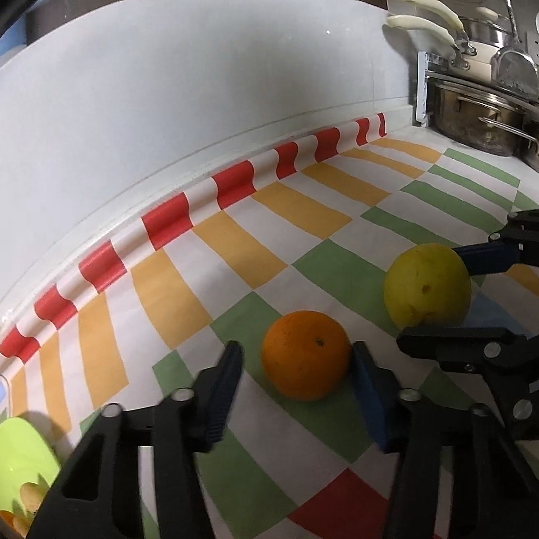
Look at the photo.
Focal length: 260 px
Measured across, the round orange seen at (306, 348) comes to 38 millimeters.
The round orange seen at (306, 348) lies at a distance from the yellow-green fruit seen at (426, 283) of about 60 millimeters.
